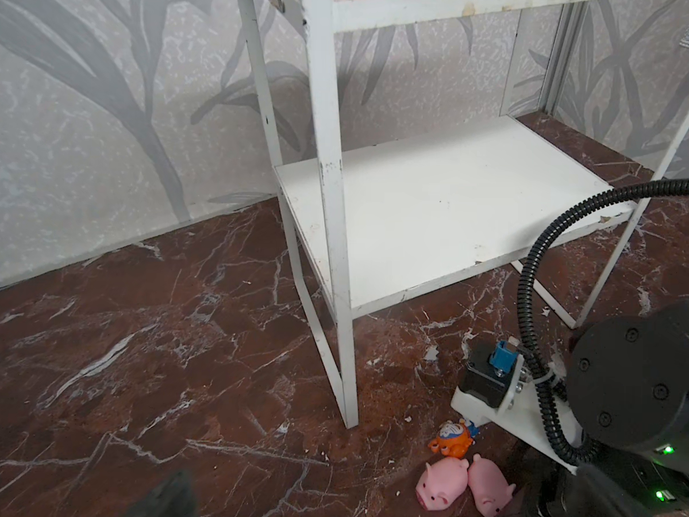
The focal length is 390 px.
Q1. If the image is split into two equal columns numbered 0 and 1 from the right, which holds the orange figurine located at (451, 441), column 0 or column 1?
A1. Column 0.

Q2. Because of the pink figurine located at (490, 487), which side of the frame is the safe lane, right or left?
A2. Left.

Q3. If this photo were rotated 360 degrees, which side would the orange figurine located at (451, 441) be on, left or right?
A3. Right.

